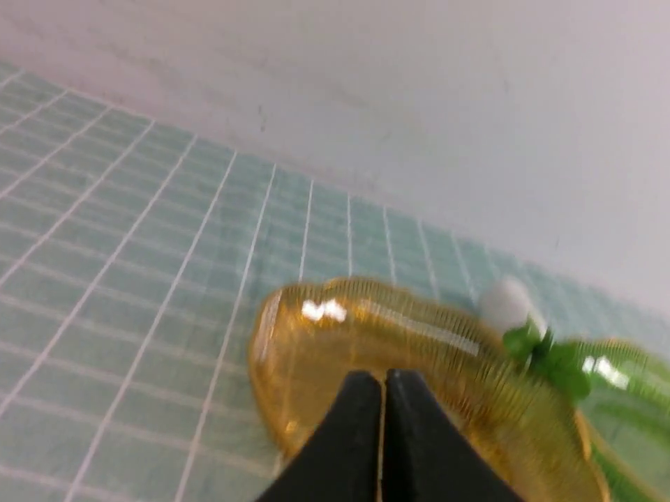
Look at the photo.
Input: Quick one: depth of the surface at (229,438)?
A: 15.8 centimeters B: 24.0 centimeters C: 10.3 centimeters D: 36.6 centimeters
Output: D: 36.6 centimeters
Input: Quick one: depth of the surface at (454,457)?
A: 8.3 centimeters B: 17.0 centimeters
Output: A: 8.3 centimeters
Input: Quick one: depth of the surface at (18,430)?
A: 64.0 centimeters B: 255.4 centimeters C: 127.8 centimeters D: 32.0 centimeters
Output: D: 32.0 centimeters
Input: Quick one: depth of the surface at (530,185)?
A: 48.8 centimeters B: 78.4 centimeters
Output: B: 78.4 centimeters
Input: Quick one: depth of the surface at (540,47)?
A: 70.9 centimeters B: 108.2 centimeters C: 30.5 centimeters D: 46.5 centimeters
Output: A: 70.9 centimeters
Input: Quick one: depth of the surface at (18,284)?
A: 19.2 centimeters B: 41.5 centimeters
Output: B: 41.5 centimeters
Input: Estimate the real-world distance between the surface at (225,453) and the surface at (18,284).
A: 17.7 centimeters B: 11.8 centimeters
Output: A: 17.7 centimeters
